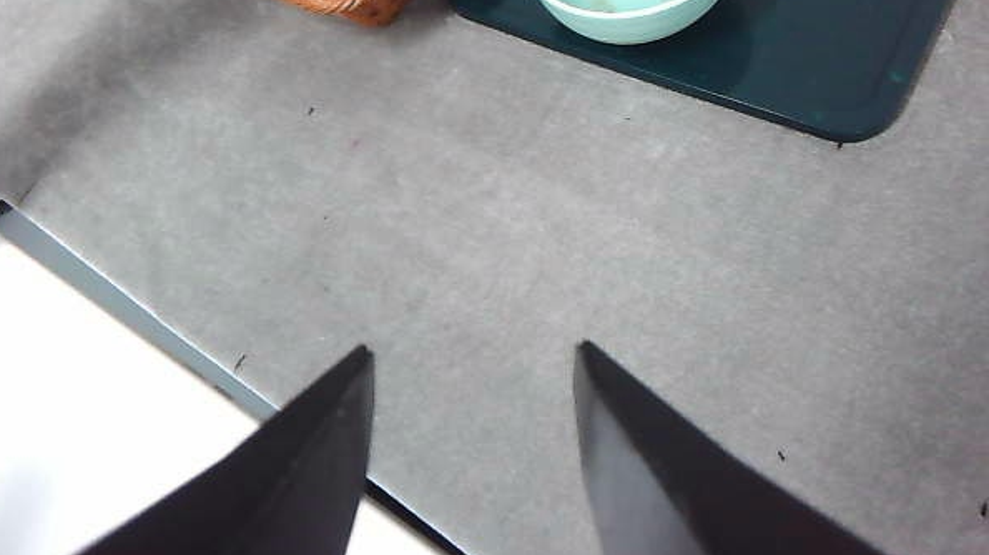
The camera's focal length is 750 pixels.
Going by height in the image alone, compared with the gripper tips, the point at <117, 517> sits lower.
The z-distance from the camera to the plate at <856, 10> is 15.3 inches.
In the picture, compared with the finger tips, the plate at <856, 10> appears higher.
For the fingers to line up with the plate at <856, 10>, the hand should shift 7.9 inches right.
